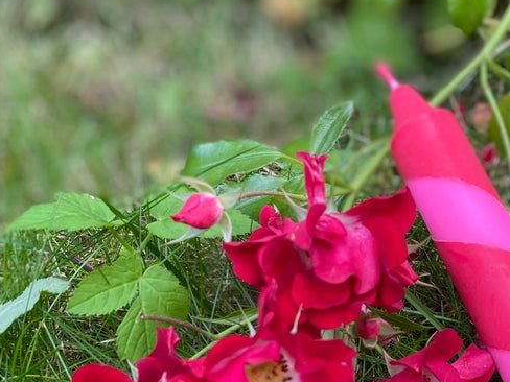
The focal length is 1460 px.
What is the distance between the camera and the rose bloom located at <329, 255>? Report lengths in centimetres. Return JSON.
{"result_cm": 33.6}
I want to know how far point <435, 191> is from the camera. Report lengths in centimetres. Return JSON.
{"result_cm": 38.6}
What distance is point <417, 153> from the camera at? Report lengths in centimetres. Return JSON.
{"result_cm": 39.1}
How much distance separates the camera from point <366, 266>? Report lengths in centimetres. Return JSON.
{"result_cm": 34.0}
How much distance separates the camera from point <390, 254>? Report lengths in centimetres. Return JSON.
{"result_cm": 34.6}
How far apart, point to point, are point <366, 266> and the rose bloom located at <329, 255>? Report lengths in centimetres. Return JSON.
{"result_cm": 1.0}
